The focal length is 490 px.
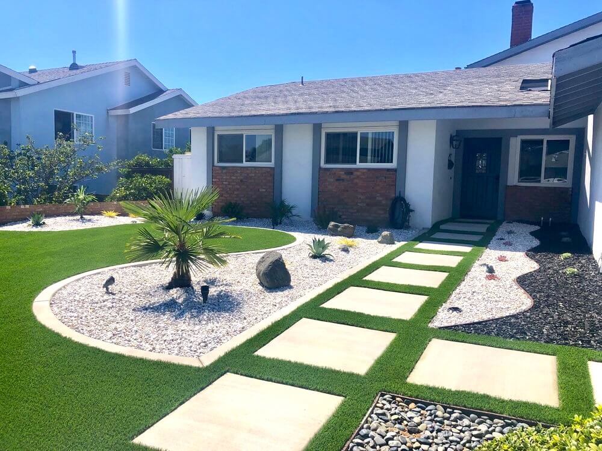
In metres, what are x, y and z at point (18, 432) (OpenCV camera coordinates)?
(-1.68, 1.23, 2.92)

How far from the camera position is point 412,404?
335 centimetres

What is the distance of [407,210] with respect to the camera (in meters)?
11.7

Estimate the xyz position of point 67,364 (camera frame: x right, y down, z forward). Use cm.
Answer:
(-185, 110, 387)

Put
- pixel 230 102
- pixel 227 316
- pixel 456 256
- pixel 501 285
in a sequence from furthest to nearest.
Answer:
1. pixel 230 102
2. pixel 456 256
3. pixel 501 285
4. pixel 227 316

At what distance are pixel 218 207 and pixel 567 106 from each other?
30.6 ft

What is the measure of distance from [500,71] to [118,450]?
1505 centimetres

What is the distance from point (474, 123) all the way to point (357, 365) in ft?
36.3

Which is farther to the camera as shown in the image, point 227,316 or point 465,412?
point 227,316

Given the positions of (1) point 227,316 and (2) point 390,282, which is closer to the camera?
(1) point 227,316

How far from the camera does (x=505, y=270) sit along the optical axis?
7.53m

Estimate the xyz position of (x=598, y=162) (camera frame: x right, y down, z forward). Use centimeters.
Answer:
(505, -107, 832)

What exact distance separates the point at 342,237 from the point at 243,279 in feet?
14.3

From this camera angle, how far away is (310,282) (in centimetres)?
690

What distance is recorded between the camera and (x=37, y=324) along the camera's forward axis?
15.7ft

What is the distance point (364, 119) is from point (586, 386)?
8.77 meters

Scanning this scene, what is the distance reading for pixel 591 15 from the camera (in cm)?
1794

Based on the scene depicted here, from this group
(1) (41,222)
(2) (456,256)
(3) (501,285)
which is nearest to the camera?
(3) (501,285)

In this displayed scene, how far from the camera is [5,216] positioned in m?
12.2

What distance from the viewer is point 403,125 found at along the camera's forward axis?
38.4 ft

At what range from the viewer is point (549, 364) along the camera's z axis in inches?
157

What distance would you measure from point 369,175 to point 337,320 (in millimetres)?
7550

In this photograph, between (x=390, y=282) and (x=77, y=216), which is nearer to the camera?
(x=390, y=282)
